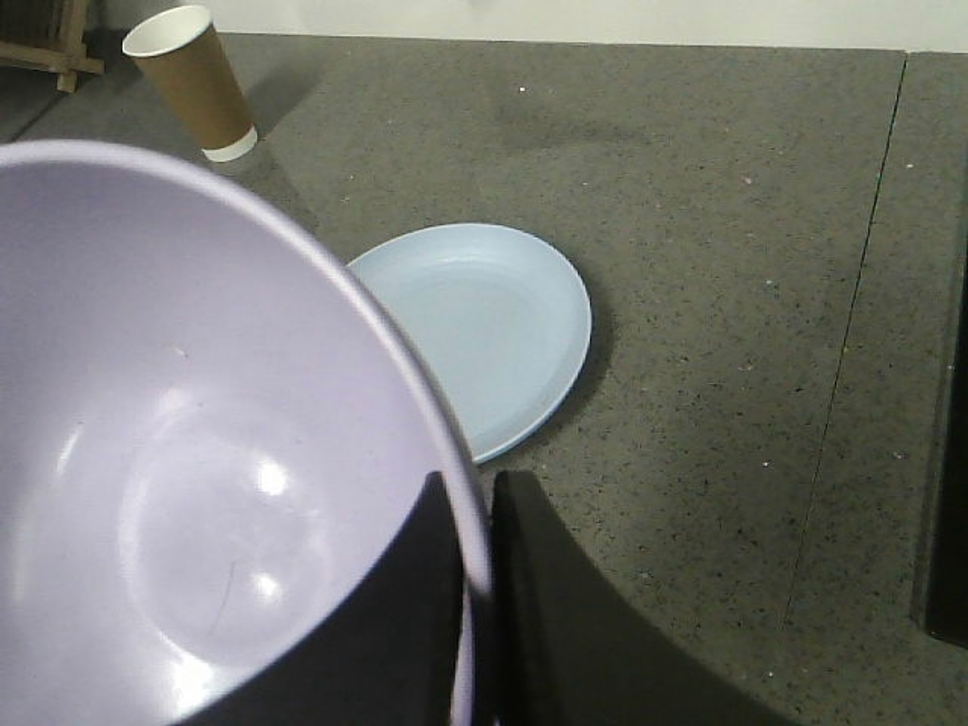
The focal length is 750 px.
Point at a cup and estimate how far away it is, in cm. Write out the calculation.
Position in the image: (176, 49)
Endpoints: (170, 105), (227, 61)
Apparent span = √((227 - 170)² + (105 - 61)²) = 72 px
True span ≈ 7.1 cm
Depth = focal length · true span / apparent span = 750 · 7.1 / 72 = 74.0 cm
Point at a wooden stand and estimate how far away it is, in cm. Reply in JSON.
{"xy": [41, 31], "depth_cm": 98.2}
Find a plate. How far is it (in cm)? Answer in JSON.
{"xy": [489, 301], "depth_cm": 56.7}
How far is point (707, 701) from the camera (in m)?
0.06
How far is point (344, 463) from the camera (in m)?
0.15
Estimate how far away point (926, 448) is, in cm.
43.0
